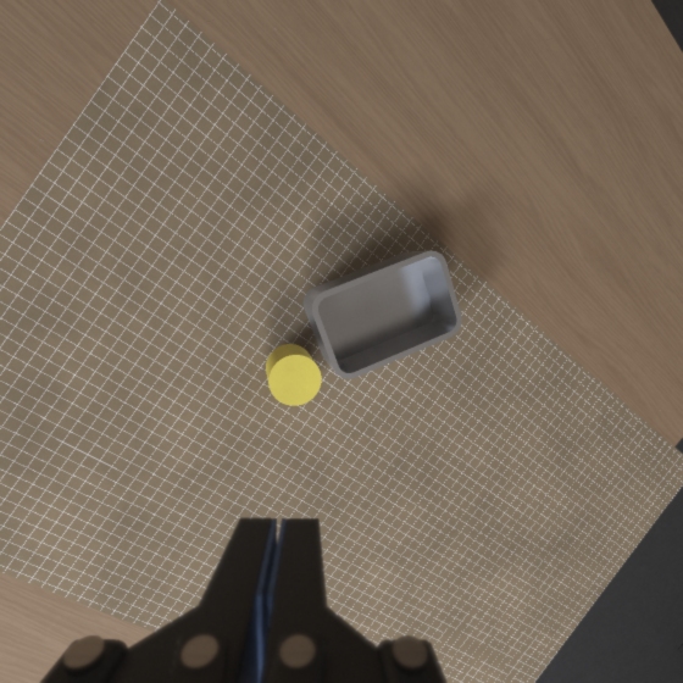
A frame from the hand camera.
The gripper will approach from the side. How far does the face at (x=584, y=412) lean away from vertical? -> around 90 degrees
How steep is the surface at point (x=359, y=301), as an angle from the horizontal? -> around 0 degrees
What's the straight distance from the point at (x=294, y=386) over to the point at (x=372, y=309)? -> around 0.09 m
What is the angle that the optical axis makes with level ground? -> around 73 degrees
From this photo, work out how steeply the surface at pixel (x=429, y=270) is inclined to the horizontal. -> around 90 degrees
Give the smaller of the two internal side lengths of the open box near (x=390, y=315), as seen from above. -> around 0.06 m
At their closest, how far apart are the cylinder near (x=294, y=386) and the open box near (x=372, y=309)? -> around 0.01 m
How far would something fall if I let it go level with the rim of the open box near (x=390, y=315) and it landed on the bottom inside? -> around 0.04 m
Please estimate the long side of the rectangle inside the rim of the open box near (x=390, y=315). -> around 0.10 m
